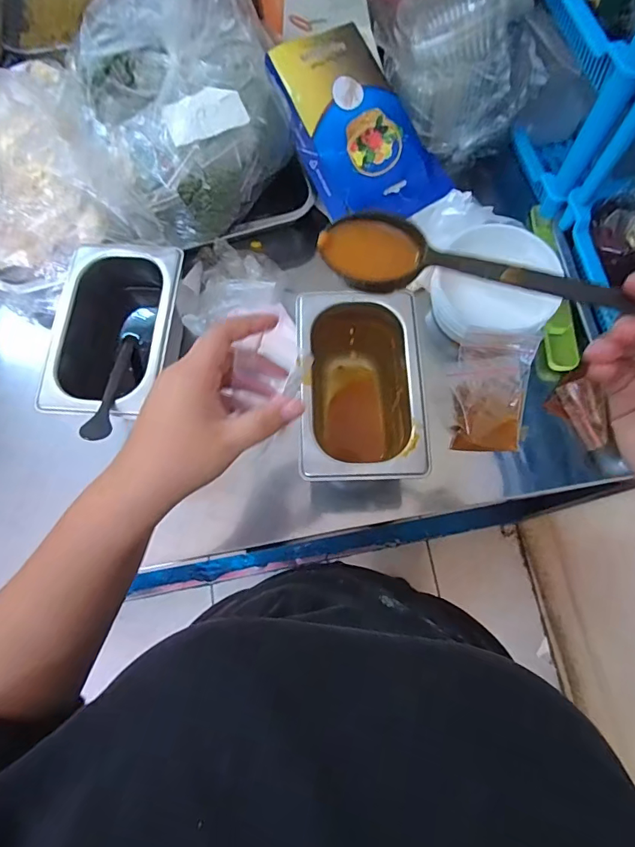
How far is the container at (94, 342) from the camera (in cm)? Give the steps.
Opposite edges: (129, 247), (92, 415)
True size: about 17.6 cm
Apparent size = sqrt((129 - 92)^2 + (415 - 247)^2) = 172 px
Focal length: about 460 px
Distance = focal length * true size / apparent size = 460 * 17.6 / 172 = 47.1 cm
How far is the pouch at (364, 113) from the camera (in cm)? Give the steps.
Opposite edges: (296, 38), (407, 218)
True size: about 23.9 cm
Apparent size = sqrt((407 - 296)^2 + (218 - 38)^2) = 211 px
Distance = focal length * true size / apparent size = 460 * 23.9 / 211 = 52.1 cm
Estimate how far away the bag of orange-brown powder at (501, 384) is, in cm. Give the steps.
Opposite edges: (501, 333), (475, 452)
True size: about 12.6 cm
Apparent size = sqrt((501 - 475)^2 + (452 - 333)^2) = 122 px
Distance = focal length * true size / apparent size = 460 * 12.6 / 122 = 47.5 cm
